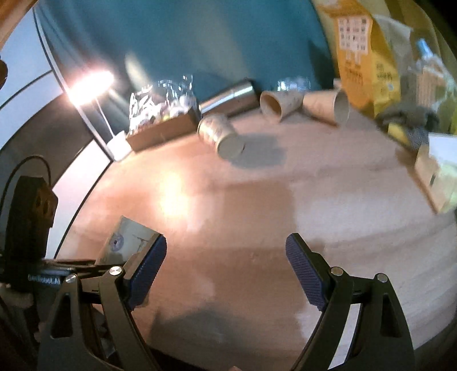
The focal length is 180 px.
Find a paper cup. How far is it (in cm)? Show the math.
Pixel: (214, 130)
Edges: (209, 144), (233, 127)
Apparent size = sqrt((233 - 209)^2 + (144 - 127)^2) = 29 px
Real size ≈ 5.3 cm
Depth = focal length * real size / apparent size = 180 * 5.3 / 29 = 32.9 cm
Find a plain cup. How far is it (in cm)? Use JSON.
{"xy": [288, 102], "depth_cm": 32.3}
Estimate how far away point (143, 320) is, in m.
0.161
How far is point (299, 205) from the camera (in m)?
0.207
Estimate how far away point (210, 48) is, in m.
0.382
